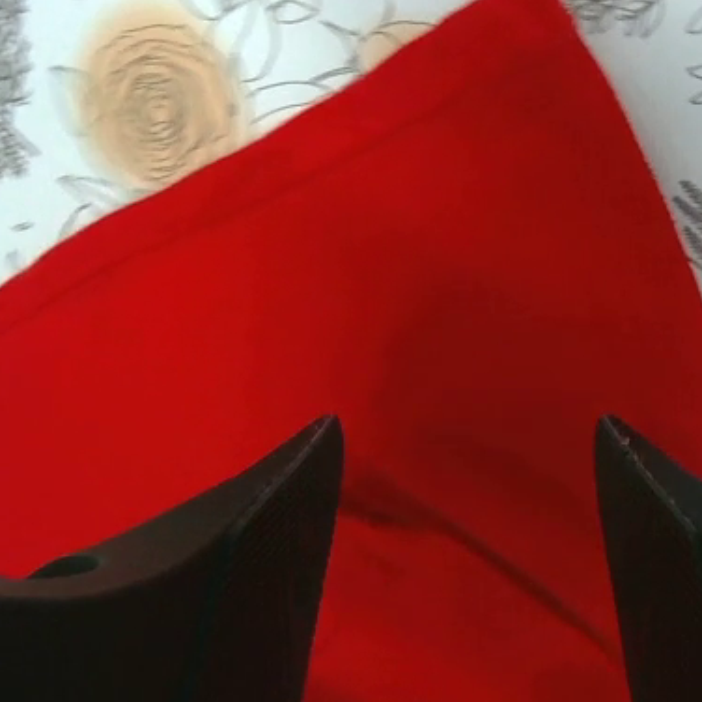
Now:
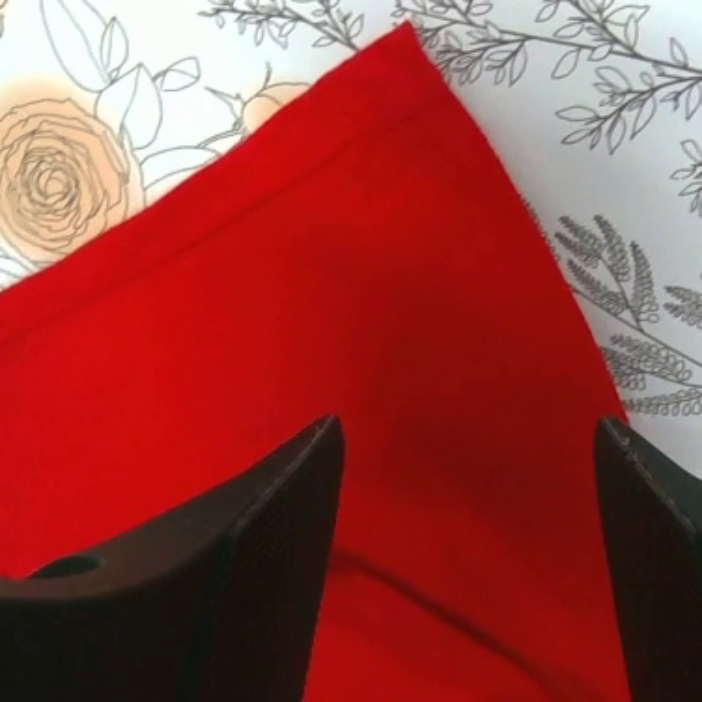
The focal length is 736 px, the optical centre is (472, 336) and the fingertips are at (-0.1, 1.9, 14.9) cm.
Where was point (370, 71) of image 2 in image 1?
[496, 14]
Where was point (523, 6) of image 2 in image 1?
out of view
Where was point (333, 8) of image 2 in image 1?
out of view
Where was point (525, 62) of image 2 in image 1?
[661, 14]
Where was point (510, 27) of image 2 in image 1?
out of view
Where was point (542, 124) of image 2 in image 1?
[672, 80]
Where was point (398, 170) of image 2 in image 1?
[516, 119]
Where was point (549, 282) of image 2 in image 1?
[665, 250]
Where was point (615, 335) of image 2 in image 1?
out of view
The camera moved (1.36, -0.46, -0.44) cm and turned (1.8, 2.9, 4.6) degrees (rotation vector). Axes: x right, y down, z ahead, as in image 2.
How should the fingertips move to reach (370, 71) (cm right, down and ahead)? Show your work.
Match in image 1: (496, 14)
Lens distortion: small
With the camera's turn undone = (496, 14) rotated by (-1.8, -2.9, -4.6) degrees = (434, 42)
Parallax in x = 434 - 370 = 64 px
Pixels from centre = 434 - 472 = -38 px
Depth = (focal length × move right - pixels from centre × move ahead) / parallax = (736 × 1.36 - (-38) × (-0.44)) / 64 = (1000.96 - 16.72) / 64 = 984.24 / 64 = 15.4 cm
Right of the camera = (x - centre x) × depth / focal length = (370 - 472) × 15.4 / 736 = -2.1 cm
Down from the camera = (y - centre y) × depth / focal length = (71 - 336) × 15.4 / 736 = -5.5 cm
Offset = (right, down, depth) - fingertips = (-2.1, -5.5, 15.4) - (-0.1, 1.9, 14.9) = (-2.0, -7.4, 0.5) cm
Between the fingers? no
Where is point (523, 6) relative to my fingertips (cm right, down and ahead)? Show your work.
Match in image 1: out of view, so can't triangulate
Estimated depth ≈ 14.7 cm
Right of the camera = (x - centre x) × depth / focal length = (523 - 472) × 14.7 / 736 = 1.0 cm
Down from the camera = (y - centre y) × depth / focal length = (6 - 336) × 14.7 / 736 = -6.6 cm
Offset = (right, down, depth) - fingertips = (1.0, -6.6, 14.7) - (-0.1, 1.9, 14.9) = (1.1, -8.5, -0.2) cm
Between the fingers? no
